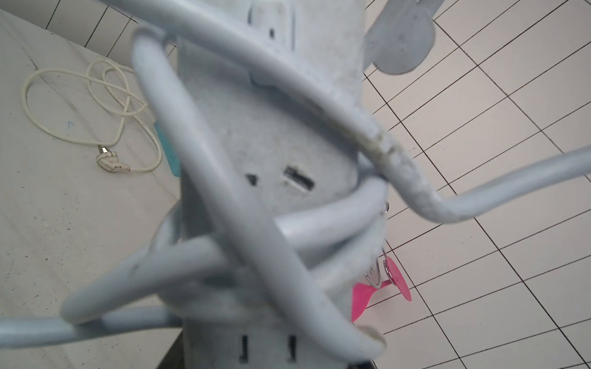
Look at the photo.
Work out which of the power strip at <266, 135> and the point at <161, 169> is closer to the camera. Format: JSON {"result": "power strip at <266, 135>"}
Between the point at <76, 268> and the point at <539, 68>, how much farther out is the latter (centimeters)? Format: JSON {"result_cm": 18.7}
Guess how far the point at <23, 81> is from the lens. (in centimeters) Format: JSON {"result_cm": 39.8}
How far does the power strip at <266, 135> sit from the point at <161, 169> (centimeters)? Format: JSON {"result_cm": 57.6}
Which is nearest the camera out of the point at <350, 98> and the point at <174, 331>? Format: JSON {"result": "point at <350, 98>"}
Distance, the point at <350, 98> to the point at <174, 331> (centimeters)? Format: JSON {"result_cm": 45.4}
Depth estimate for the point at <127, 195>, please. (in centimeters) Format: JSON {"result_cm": 45.1}
